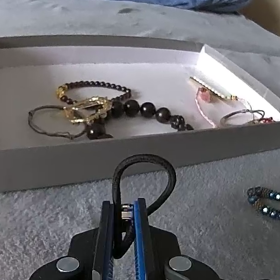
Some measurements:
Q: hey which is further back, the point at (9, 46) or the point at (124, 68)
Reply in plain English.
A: For the point at (9, 46) versus the point at (124, 68), the deeper object is the point at (124, 68).
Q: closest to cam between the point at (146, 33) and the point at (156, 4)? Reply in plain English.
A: When the point at (146, 33) and the point at (156, 4) are compared by distance to the camera, the closer is the point at (146, 33).
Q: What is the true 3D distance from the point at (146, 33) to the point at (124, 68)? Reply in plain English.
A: From the point at (146, 33) to the point at (124, 68) it is 22.1 cm.
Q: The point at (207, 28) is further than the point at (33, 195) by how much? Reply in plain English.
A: Relative to the camera, the point at (207, 28) is deeper than the point at (33, 195) by 53.2 cm.
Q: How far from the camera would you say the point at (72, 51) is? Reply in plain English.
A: The point at (72, 51) is at a depth of 30.8 cm.
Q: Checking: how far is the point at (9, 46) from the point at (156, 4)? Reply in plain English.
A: The 3D distance between the point at (9, 46) and the point at (156, 4) comes to 77.1 cm.
